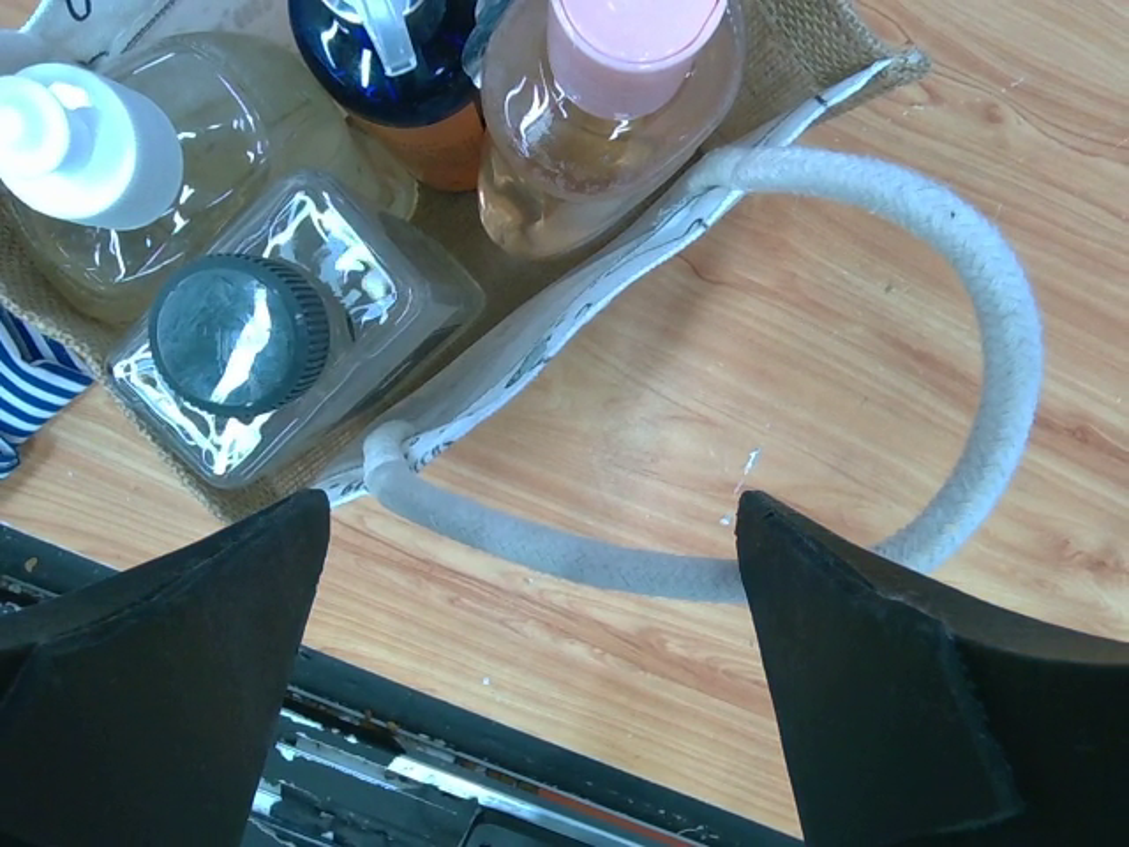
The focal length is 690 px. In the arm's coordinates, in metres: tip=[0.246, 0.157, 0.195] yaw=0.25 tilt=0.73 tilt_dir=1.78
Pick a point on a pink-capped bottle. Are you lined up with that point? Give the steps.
Pink-capped bottle: at (605, 92)
Spot straight below the gripper: (529, 509)
Gap right in the picture ≈ 0.015 m
Gap up in the picture ≈ 0.082 m
Picture right, in the arm's axes = (cos(yaw), sin(yaw)) = (cos(0.25), sin(0.25)) = (0.969, 0.247)
Picture up, in the arm's axes = (-sin(yaw), cos(yaw)) = (-0.247, 0.969)
Move = gap right · picture right + gap up · picture up = 0.015 · (0.969, 0.247) + 0.082 · (-0.247, 0.969) = (-0.006, 0.083) m
Target = tip + move = (0.246, 0.157) + (-0.006, 0.083) = (0.240, 0.240) m
Distance to move = √((-0.006)² + 0.083²) = 0.083 m
Lined up (within 0.02 m)? 0.083 ≥ 0.02, so no
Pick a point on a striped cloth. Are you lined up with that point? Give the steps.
Striped cloth: at (44, 378)
Spot straight below the gripper: (529, 509)
Gap right in the picture ≈ -0.226 m
Gap up in the picture ≈ 0.016 m
Picture right, in the arm's axes = (cos(yaw), sin(yaw)) = (cos(0.25), sin(0.25)) = (0.969, 0.247)
Picture up, in the arm's axes = (-sin(yaw), cos(yaw)) = (-0.247, 0.969)
Move = gap right · picture right + gap up · picture up = -0.226 · (0.969, 0.247) + 0.016 · (-0.247, 0.969) = (-0.223, -0.040) m
Target = tip + move = (0.246, 0.157) + (-0.223, -0.040) = (0.023, 0.117) m
Distance to move = √((-0.223)² + (-0.040)²) = 0.227 m
Lined up (within 0.02 m)? 0.227 ≥ 0.02, so no
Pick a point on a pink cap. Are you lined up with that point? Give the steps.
Pink cap: at (621, 53)
Spot straight below the gripper: (529, 509)
Gap right in the picture ≈ 0.016 m
Gap up in the picture ≈ 0.085 m
Picture right, in the arm's axes = (cos(yaw), sin(yaw)) = (cos(0.25), sin(0.25)) = (0.969, 0.247)
Picture up, in the arm's axes = (-sin(yaw), cos(yaw)) = (-0.247, 0.969)
Move = gap right · picture right + gap up · picture up = 0.016 · (0.969, 0.247) + 0.085 · (-0.247, 0.969) = (-0.005, 0.086) m
Target = tip + move = (0.246, 0.157) + (-0.005, 0.086) = (0.241, 0.243) m
Distance to move = √((-0.005)² + 0.086²) = 0.086 m
Lined up (within 0.02 m)? 0.086 ≥ 0.02, so no
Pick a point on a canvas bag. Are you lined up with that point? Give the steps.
Canvas bag: at (817, 62)
Spot straight below the gripper: (529, 509)
Gap right in the picture ≈ 0.076 m
Gap up in the picture ≈ 0.109 m
Picture right, in the arm's axes = (cos(yaw), sin(yaw)) = (cos(0.25), sin(0.25)) = (0.969, 0.247)
Picture up, in the arm's axes = (-sin(yaw), cos(yaw)) = (-0.247, 0.969)
Move = gap right · picture right + gap up · picture up = 0.076 · (0.969, 0.247) + 0.109 · (-0.247, 0.969) = (0.047, 0.124) m
Target = tip + move = (0.246, 0.157) + (0.047, 0.124) = (0.293, 0.281) m
Distance to move = √(0.047² + 0.124²) = 0.133 m
Lined up (within 0.02 m)? 0.133 ≥ 0.02, so no
